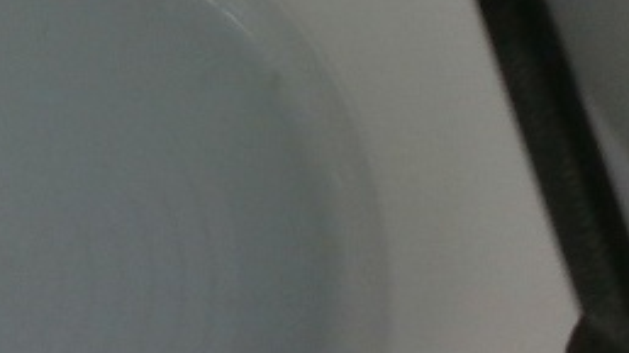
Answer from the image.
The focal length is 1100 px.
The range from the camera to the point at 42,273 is 257mm.
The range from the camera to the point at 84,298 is 256mm.
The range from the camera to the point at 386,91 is 256mm.
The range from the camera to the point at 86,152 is 258mm.
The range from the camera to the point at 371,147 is 256mm.
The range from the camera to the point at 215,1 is 260mm.
